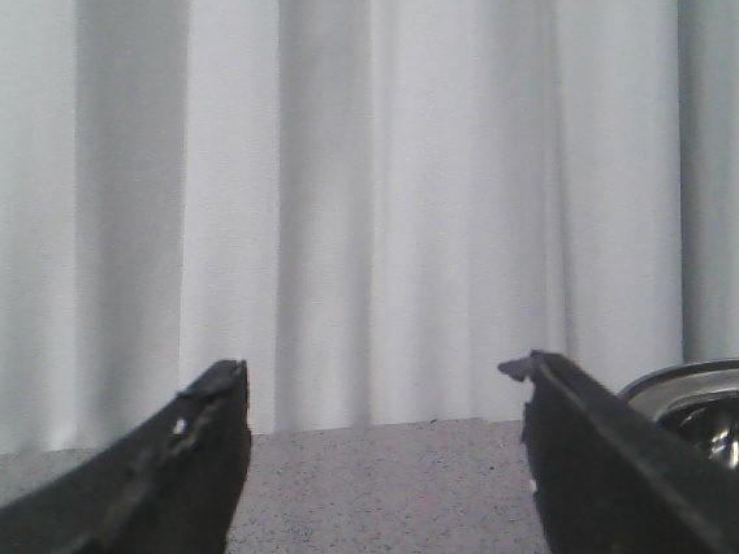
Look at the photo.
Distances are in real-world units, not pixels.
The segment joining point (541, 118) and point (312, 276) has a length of 27.0 cm.
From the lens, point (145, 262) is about 62.2 cm away.
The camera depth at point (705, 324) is 67.2 cm.
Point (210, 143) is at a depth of 59.9 cm.
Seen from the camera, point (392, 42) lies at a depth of 61.0 cm.
